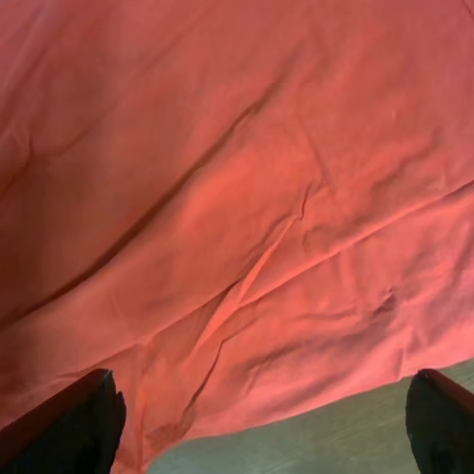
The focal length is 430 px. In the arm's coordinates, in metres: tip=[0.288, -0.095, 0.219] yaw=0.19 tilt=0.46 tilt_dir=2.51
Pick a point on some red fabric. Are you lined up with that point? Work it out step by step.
Red fabric: pixel (253, 202)
Where the gripper would land: (363, 255)
Offset right in the picture ≈ -0.086 m
Offset up in the picture ≈ 0.037 m
Picture right, in the arm's axes = (cos(yaw), sin(yaw)) = (cos(0.19), sin(0.19)) = (0.982, 0.189)
Picture up, in the arm's axes = (-sin(yaw), cos(yaw)) = (-0.189, 0.982)
Move = offset right × picture right + offset up × picture up = -0.086 × (0.982, 0.189) + 0.037 × (-0.189, 0.982) = (-0.091, 0.020) m
Target = tip + move = (0.288, -0.095) + (-0.091, 0.020) = (0.197, -0.075) m
Length of the move = √((-0.091)² + 0.020²) = 0.093 m
Lined up (within 0.02 m)? 0.093 ≥ 0.02, so no
